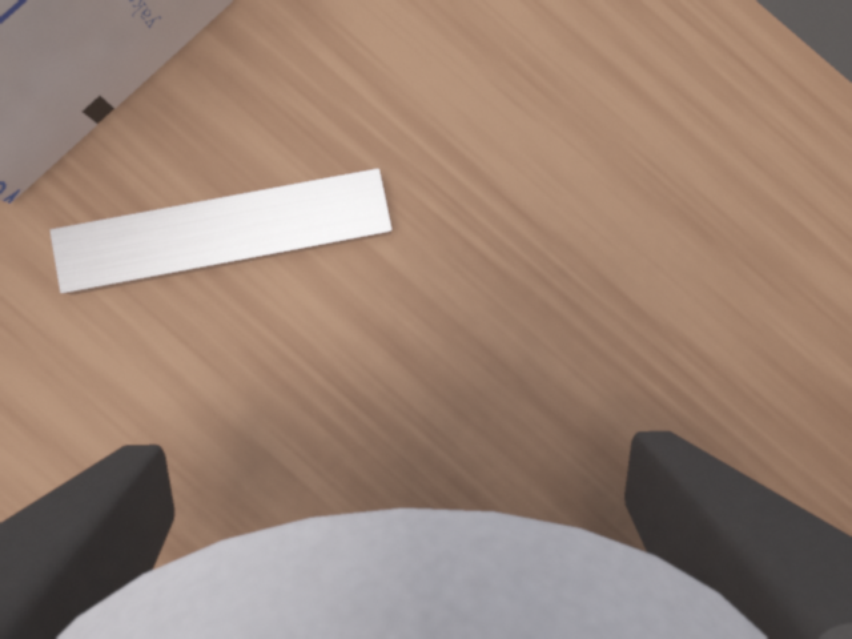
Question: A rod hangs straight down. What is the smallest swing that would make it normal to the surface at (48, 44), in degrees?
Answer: 90 deg.

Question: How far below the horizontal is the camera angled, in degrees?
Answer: 85 deg.

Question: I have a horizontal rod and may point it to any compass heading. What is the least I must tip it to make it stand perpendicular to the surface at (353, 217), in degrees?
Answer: 90 deg.

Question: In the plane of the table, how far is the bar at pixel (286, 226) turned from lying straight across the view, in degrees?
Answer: 11 deg.

